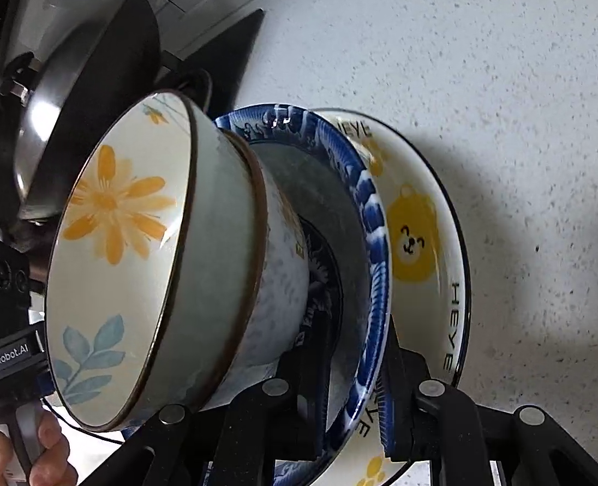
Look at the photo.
Judging by eye, the surface at <88, 105> is 244 millimeters from the camera.
The surface at <485, 480> lies at roughly 44 millimeters from the camera.
The range from the camera to the surface at <245, 19> is 382 millimeters.
The distance from the camera to the surface at <540, 125> minus the distance to the surface at <121, 474> comes out to 89 millimeters.
